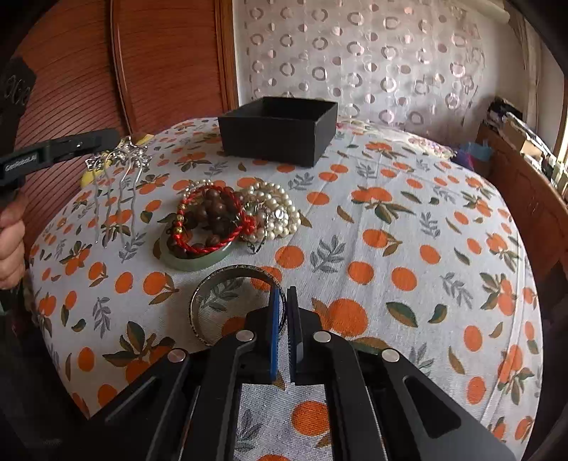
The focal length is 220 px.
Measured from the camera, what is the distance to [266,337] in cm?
8.0

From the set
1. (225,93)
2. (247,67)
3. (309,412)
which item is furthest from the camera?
(247,67)

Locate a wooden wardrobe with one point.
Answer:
(142, 64)

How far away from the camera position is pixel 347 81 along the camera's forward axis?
155.3 centimetres

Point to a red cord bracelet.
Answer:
(213, 219)

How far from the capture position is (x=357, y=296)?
0.136 m

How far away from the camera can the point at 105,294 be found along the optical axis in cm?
13.7

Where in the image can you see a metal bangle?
(213, 308)

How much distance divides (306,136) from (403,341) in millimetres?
208

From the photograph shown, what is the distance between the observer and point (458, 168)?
261mm

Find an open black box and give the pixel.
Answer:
(280, 131)

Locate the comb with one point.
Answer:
(125,150)

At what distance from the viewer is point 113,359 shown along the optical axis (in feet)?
0.331

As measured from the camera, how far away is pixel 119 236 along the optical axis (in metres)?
0.183

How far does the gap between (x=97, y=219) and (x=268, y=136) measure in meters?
0.241

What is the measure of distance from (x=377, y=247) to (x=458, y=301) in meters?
0.083

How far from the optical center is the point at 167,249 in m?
0.162

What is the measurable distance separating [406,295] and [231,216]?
14.2 centimetres

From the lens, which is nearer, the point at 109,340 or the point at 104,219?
the point at 109,340

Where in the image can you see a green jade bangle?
(191, 260)

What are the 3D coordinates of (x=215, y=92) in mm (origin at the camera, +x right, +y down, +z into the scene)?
(-416, -911, 1089)

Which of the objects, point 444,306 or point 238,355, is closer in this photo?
point 238,355

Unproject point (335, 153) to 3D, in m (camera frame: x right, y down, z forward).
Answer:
(0.071, -0.116, 0.273)
